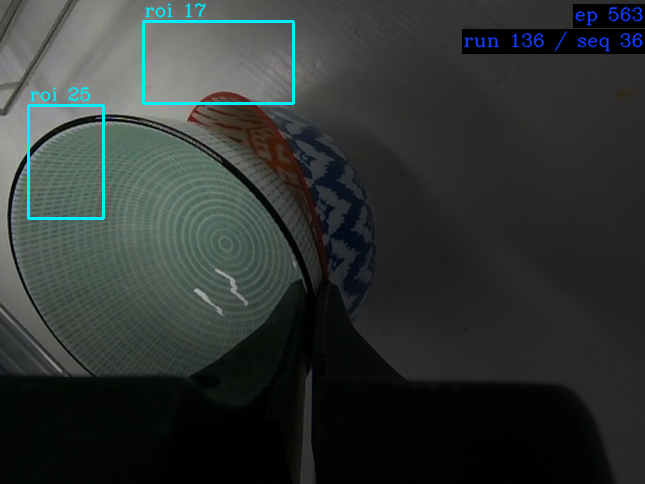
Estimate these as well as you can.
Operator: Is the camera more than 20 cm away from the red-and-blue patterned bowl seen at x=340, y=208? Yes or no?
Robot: no
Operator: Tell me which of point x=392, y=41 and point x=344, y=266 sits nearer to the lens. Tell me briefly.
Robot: Point x=344, y=266 is in front.
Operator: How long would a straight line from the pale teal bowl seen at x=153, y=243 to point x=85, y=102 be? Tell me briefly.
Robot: Straight line: 14.3 cm.
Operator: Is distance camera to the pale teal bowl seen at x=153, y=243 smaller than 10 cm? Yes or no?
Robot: no
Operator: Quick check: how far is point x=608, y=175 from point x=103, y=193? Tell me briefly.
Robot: approx 18.8 cm
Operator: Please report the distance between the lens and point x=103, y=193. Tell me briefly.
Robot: The camera is 16.8 cm from point x=103, y=193.
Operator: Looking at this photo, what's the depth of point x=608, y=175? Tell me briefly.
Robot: The depth is 17.9 cm.
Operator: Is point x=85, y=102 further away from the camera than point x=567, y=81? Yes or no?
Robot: yes
